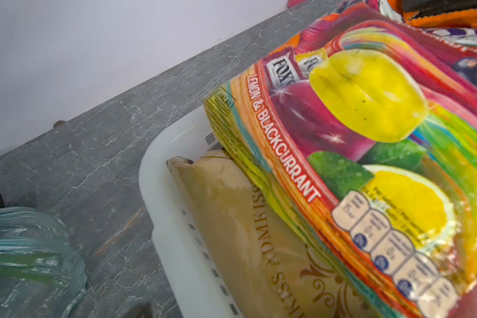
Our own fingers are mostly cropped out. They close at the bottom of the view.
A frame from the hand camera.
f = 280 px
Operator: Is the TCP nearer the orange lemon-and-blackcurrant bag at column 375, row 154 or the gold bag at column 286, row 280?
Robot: The gold bag
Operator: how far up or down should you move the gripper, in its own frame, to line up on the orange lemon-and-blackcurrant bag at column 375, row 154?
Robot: 0.046 m up
